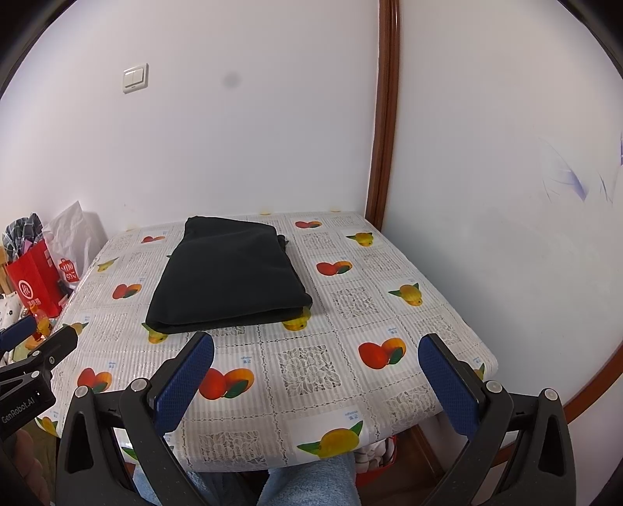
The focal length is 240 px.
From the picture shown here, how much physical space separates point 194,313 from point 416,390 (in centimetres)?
35.8

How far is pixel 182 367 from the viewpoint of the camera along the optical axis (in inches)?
2.99

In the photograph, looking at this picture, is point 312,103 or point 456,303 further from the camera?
point 312,103

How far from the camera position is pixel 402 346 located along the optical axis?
36.3 centimetres

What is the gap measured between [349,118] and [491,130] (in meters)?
0.463

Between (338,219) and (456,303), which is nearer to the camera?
(456,303)

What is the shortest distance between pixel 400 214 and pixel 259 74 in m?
0.643

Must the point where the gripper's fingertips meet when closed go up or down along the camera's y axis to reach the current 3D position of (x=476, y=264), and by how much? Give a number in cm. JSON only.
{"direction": "up", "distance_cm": 4.6}

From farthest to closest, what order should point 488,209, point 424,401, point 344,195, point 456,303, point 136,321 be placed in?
point 344,195, point 456,303, point 488,209, point 136,321, point 424,401

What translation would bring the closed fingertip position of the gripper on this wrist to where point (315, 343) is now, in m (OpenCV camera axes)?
(-0.001, 0.081, 0.235)

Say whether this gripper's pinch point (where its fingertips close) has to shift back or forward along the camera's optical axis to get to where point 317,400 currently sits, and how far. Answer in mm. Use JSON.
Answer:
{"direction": "forward", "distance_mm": 153}

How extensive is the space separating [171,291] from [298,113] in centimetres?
62.0

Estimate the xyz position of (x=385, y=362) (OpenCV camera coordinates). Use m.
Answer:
(0.108, 0.145, 0.337)

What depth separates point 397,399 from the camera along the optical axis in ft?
0.932

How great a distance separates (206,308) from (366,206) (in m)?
0.715

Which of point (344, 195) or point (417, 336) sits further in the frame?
point (344, 195)

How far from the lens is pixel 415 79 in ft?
1.734

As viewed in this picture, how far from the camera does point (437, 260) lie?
1.999 ft

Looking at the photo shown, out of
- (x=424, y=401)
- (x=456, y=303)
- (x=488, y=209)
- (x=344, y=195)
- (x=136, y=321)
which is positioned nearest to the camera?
(x=424, y=401)

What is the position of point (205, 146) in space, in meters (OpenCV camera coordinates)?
(-0.337, -0.375, 0.612)

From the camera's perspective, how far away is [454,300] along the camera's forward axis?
21.93 inches

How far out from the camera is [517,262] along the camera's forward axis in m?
0.365

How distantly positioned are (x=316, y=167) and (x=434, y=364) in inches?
30.09

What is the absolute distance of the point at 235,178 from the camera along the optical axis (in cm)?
69.9

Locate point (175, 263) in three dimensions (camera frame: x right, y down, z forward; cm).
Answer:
(-27.4, -0.9, 41.4)

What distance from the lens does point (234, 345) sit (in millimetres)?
345

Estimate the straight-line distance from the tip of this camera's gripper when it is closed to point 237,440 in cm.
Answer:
21.8
